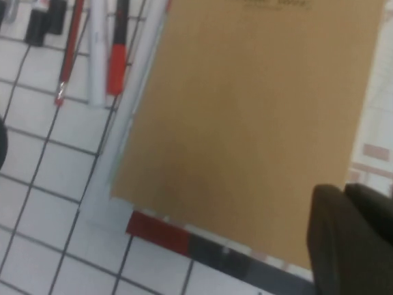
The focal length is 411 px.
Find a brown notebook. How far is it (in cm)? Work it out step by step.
Pixel: (262, 104)
Opposite edges: (155, 58), (358, 121)
Size in the image = sqrt((358 - 155)^2 + (121 - 58)^2) = 213 px
True size ≈ 14.6 cm
Distance from the camera = focal length * true size / size in the image = 411 * 14.6 / 213 = 28.2 cm
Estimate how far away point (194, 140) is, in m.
0.282
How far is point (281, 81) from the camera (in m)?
0.267
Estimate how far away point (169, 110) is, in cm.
29.4
